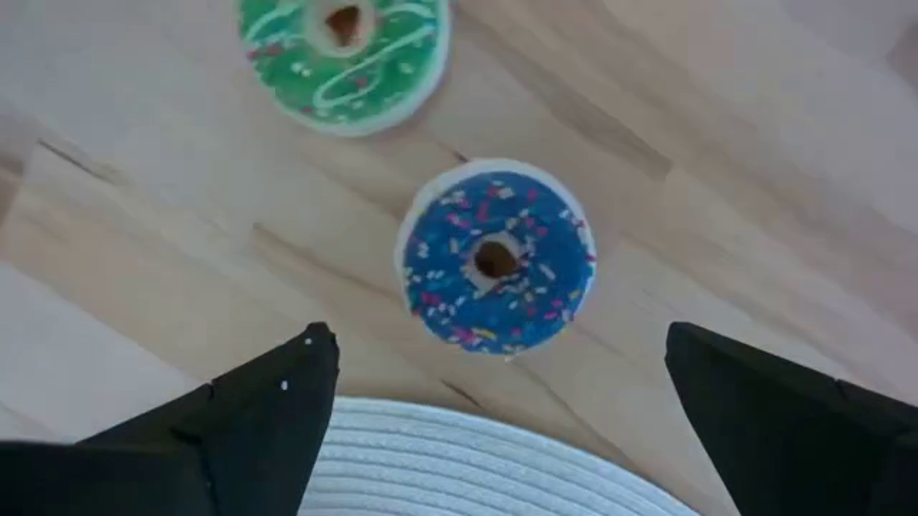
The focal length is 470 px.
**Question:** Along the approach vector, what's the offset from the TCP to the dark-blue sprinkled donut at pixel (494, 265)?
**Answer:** 1.0 centimetres

